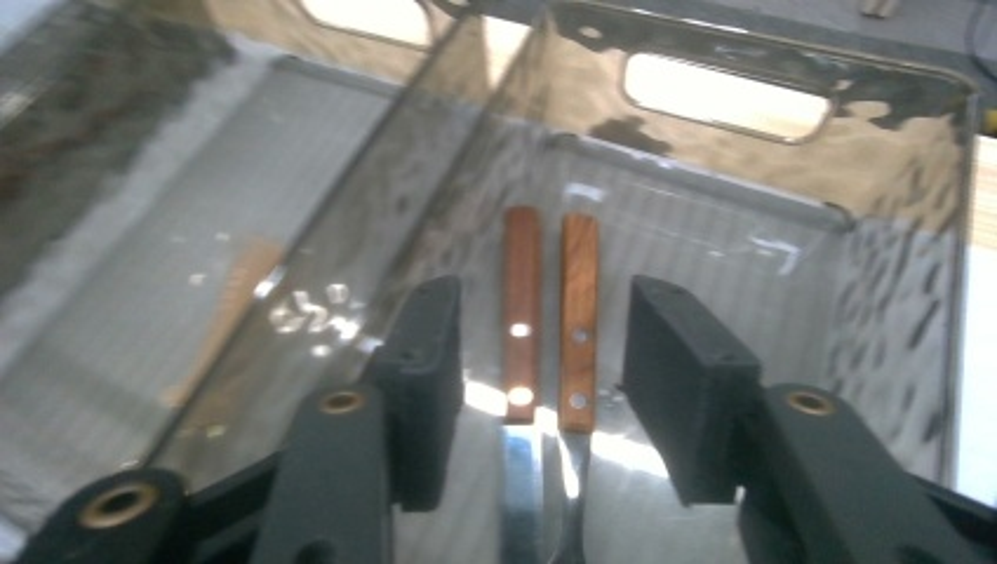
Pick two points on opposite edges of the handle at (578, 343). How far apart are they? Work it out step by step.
Physical size ≈ 9.5 cm
Edges: (576, 431), (581, 215)
Size in pixels = √((581 - 576)² + (431 - 215)²) = 216 px
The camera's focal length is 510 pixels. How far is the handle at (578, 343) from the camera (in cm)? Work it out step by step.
Depth = focal length · physical size / size in pixels = 510 · 9.5 / 216 = 22.4 cm
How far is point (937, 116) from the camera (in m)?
0.181
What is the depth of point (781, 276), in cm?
22.7
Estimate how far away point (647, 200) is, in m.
0.249
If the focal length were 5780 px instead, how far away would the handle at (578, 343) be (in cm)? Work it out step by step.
Depth = focal length · physical size / size in pixels = 5780 · 9.5 / 216 = 254.2 cm
